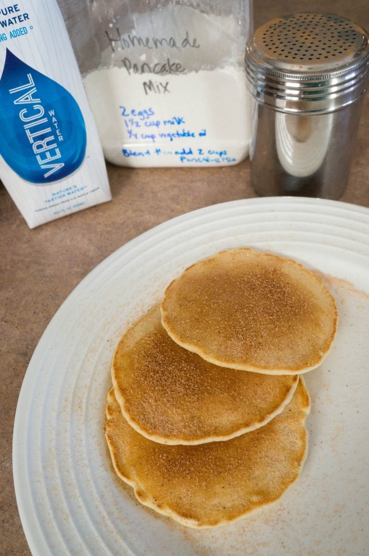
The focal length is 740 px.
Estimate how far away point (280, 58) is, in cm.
40.0
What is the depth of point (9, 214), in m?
0.51
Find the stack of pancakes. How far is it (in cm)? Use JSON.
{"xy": [219, 386], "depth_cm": 36.5}
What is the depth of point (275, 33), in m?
0.42
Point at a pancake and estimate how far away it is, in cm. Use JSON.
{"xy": [211, 466], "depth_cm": 35.3}
